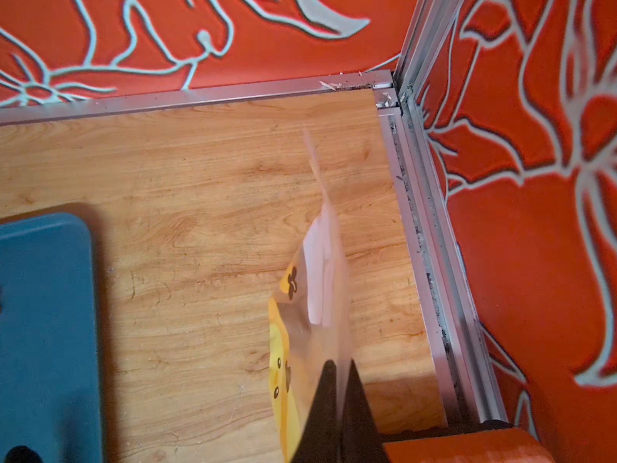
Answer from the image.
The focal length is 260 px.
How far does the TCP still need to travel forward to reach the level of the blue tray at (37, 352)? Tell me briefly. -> Looks like 10.0 cm.
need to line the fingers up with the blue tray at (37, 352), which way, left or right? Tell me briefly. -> Left, judging by the image.
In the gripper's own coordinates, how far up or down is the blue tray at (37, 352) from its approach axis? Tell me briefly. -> Shift 11.6 cm down.
